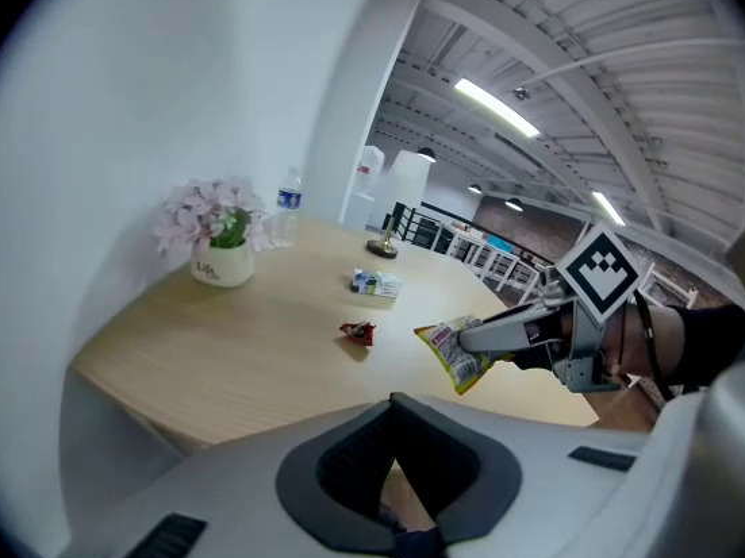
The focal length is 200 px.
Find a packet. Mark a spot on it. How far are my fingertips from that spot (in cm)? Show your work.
Where the fingertips would meet: pixel (403, 381), depth ≈ 11.0 cm
Packet: pixel (453, 350), depth ≈ 21.0 cm
Ahead = object depth - fingertip depth = 21.0 - 11.0 = 10.0 cm
Right of the fingertips ≈ 6.2 cm
Down from the fingertips ≈ 1.4 cm
Distance = sqrt(ahead^2 + right^2 + down^2) = sqrt(10.0^2 + 6.2^2 + 1.4^2) = 11.8 cm
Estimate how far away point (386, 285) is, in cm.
48.5
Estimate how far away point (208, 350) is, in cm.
21.4
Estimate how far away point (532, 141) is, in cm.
287.8
